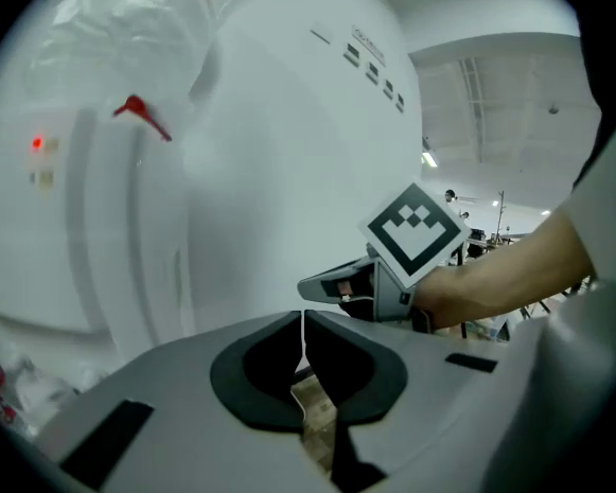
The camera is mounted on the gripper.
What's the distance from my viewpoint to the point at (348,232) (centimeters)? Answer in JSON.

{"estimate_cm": 54.0}

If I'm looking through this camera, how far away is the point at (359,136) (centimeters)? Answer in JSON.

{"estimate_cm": 46.4}

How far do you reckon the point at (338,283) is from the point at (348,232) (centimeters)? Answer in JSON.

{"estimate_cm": 39.6}

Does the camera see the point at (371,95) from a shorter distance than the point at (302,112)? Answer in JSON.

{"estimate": false}

